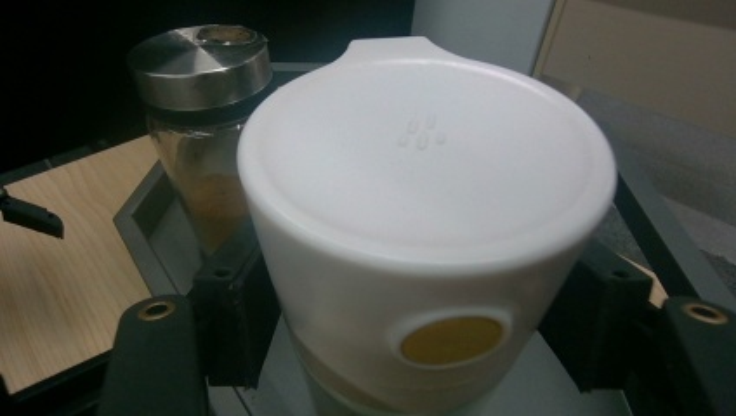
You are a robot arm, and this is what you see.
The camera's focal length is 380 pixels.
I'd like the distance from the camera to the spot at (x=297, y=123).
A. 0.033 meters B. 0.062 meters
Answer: B
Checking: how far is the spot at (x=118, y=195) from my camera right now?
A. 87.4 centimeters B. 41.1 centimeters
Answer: B
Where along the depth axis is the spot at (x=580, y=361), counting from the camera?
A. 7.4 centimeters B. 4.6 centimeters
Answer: A
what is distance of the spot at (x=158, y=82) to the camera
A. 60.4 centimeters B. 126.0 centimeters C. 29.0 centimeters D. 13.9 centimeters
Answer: D
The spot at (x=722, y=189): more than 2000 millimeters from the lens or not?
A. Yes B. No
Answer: B
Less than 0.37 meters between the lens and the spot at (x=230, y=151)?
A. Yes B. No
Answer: A
